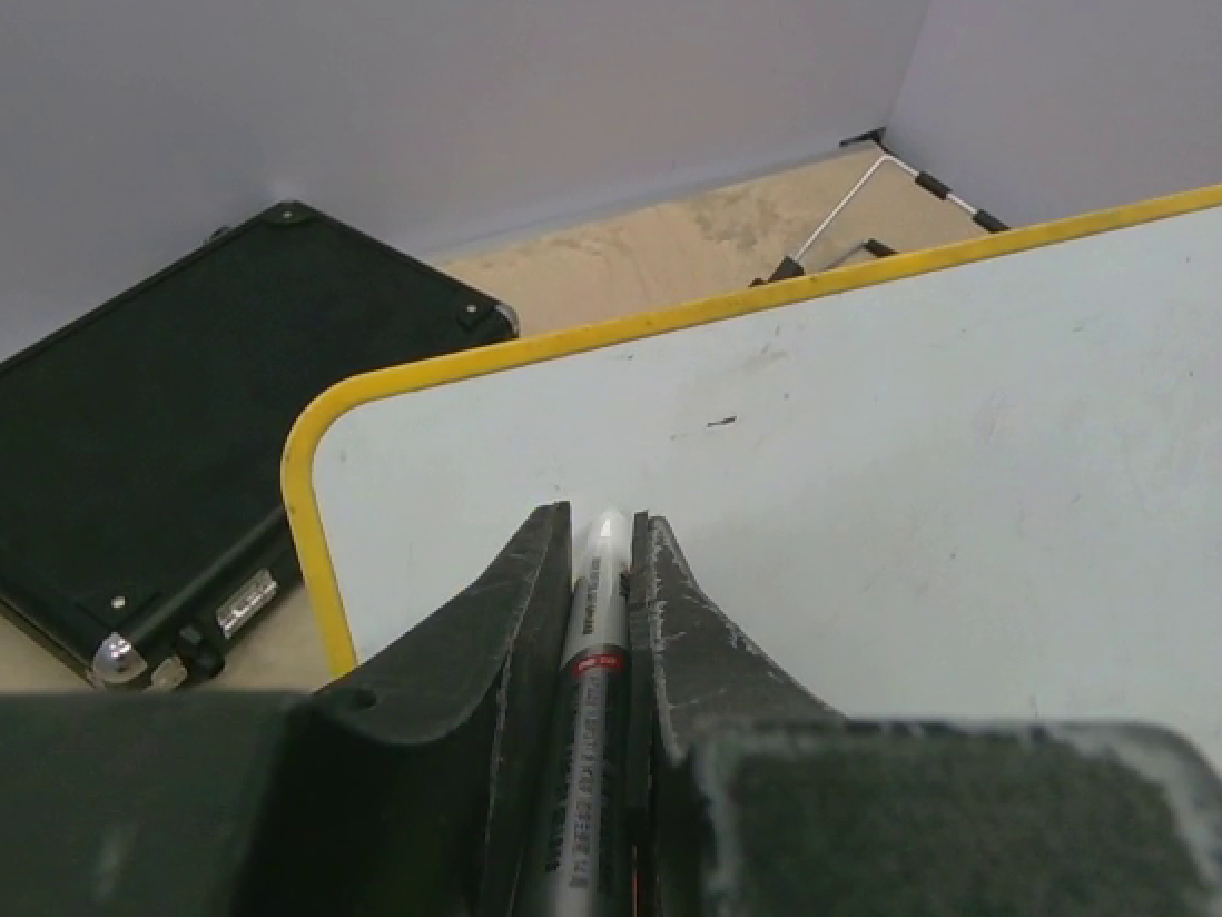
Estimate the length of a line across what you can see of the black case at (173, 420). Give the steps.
Actual size ≈ 29.8 cm
Endpoints: (5, 613), (343, 226)
Size in the image = sqrt((343 - 5)^2 + (613 - 226)^2) = 514 px
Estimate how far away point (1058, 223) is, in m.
0.23
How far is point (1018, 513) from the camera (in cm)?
22.8
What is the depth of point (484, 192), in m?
0.69
